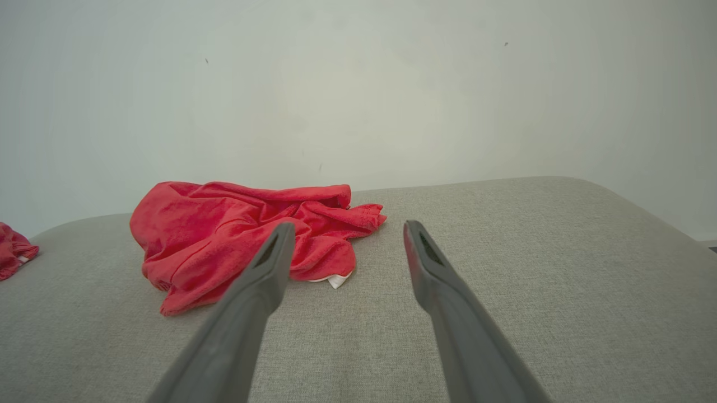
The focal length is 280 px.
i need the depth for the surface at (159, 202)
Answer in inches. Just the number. 10.7
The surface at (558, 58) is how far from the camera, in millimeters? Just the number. 486
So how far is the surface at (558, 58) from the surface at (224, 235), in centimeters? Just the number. 62.2
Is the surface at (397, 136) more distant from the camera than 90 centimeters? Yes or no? no
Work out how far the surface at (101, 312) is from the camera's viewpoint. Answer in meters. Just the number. 0.267
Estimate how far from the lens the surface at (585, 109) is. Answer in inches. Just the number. 20.4
